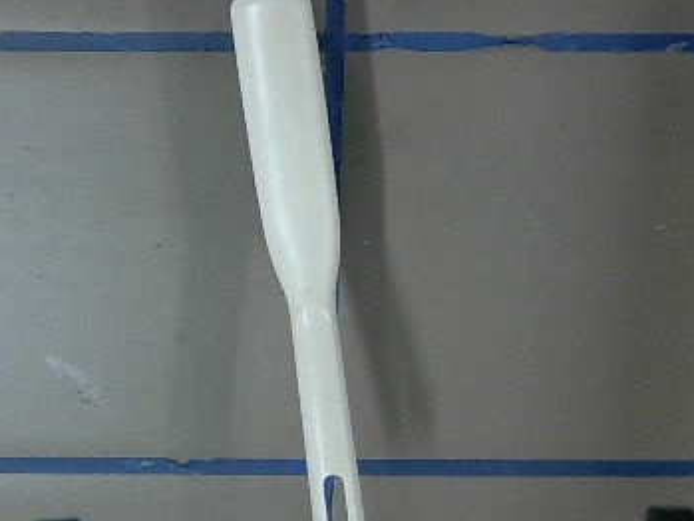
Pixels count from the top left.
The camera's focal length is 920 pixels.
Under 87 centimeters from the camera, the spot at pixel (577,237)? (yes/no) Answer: yes
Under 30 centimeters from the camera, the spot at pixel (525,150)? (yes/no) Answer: no
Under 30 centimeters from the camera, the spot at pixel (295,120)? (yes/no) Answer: no
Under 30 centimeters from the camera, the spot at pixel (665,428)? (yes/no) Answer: no
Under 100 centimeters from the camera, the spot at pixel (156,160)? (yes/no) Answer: yes
